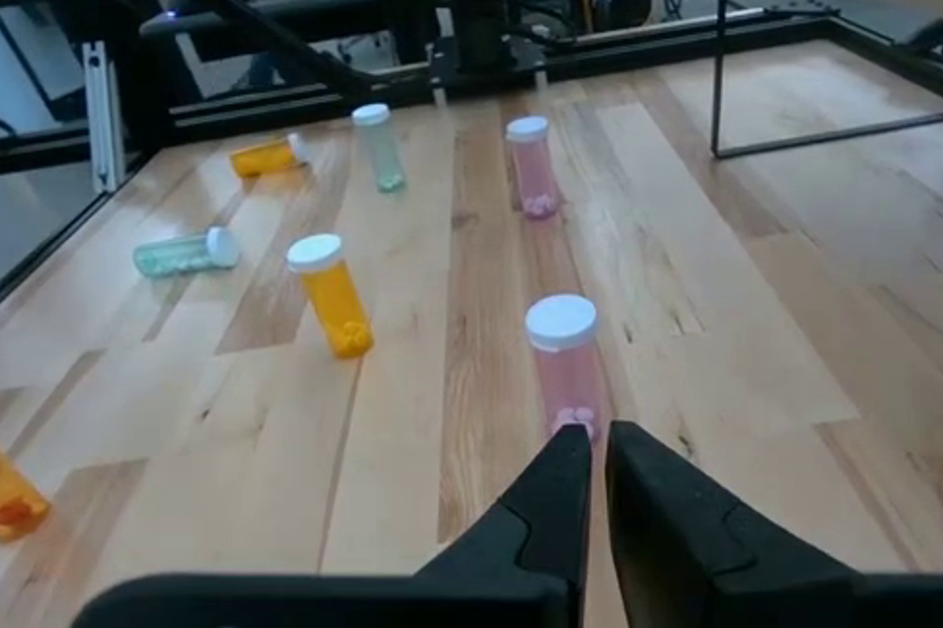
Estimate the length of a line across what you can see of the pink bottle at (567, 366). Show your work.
True size ≈ 2.3 cm
Endpoints: (539, 369), (598, 364)
Size in the image = √((598 - 539)² + (369 - 364)²) = 59 px
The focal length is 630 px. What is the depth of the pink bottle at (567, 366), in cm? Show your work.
Depth = focal length · true size / size in the image = 630 · 2.3 / 59 = 24.6 cm
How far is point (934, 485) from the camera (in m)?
0.224
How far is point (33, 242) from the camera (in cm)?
51.0
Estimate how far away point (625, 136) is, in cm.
52.0
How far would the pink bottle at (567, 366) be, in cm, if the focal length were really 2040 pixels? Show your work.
Depth = focal length · true size / size in the image = 2040 · 2.3 / 59 = 79.5 cm
